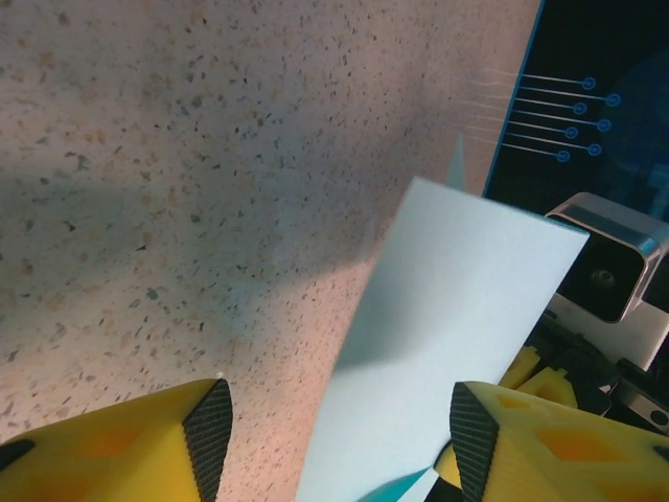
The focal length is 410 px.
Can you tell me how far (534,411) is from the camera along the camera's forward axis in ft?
0.238

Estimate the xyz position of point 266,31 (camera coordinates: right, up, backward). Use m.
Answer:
(-0.022, 0.070, -0.130)

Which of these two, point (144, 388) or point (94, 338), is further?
point (144, 388)

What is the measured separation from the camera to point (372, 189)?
246 millimetres

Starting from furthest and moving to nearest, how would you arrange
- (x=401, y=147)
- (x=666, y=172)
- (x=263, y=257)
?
(x=666, y=172) → (x=401, y=147) → (x=263, y=257)

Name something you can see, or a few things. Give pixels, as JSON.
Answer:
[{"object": "pale paper plane", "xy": [450, 336]}]

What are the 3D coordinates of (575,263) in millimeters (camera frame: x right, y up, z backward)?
(104, -5, -174)

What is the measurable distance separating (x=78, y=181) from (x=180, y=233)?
0.036 meters

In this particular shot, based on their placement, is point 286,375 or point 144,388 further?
point 286,375

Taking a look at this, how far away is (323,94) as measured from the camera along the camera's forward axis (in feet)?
0.555

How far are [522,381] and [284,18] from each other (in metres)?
0.169

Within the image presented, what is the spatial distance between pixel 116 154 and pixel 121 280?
3.5 cm

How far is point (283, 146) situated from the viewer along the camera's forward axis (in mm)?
158

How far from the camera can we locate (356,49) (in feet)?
0.593

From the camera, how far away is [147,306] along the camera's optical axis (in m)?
0.123

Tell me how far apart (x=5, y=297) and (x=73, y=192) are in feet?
0.088

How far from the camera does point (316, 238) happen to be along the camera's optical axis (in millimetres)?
203

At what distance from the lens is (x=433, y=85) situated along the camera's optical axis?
0.282 metres
